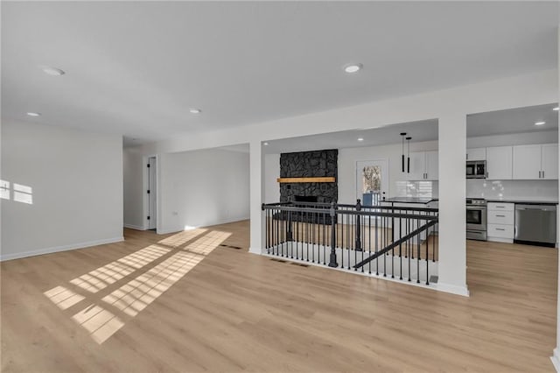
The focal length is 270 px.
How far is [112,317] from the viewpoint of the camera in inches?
102

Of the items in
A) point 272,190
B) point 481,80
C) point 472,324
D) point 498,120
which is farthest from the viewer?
point 272,190

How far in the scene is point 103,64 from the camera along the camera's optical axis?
2.45 meters

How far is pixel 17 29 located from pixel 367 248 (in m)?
5.63

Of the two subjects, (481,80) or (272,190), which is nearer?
(481,80)

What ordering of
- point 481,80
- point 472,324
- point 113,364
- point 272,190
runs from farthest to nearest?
point 272,190, point 481,80, point 472,324, point 113,364

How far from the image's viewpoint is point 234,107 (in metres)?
3.87

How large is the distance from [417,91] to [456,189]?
1247 millimetres

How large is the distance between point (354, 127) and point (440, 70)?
135 centimetres

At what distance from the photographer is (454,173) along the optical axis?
3084 millimetres

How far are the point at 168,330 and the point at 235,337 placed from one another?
2.04ft

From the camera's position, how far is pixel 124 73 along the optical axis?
2672 millimetres

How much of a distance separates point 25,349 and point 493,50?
14.8ft

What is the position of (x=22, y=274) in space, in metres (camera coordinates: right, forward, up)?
(-3.70, 3.82, -1.26)

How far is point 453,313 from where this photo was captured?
2.64m

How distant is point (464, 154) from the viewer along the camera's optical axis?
10.0 feet

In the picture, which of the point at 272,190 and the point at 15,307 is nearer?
the point at 15,307

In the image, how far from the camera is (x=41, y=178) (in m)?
4.91

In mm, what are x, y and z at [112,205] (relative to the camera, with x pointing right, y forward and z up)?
(-3741, 5938, -420)

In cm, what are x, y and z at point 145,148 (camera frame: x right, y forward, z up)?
(-367, 726, 104)

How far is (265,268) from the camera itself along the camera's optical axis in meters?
4.07

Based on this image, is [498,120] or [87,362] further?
[498,120]

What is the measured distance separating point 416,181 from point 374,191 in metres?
1.14
